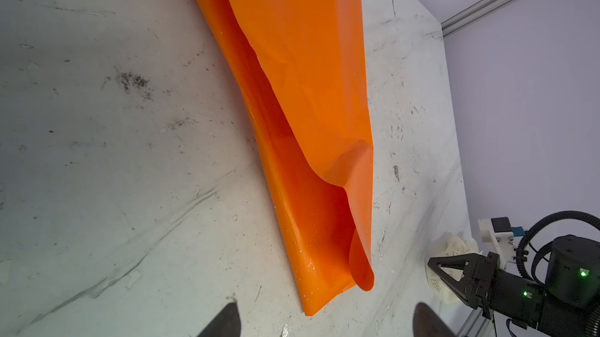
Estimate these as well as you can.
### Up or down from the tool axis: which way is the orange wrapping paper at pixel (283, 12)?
up

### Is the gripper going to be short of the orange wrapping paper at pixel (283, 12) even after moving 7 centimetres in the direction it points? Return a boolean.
true

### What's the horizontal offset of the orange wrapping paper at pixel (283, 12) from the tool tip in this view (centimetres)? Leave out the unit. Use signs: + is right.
-3.4

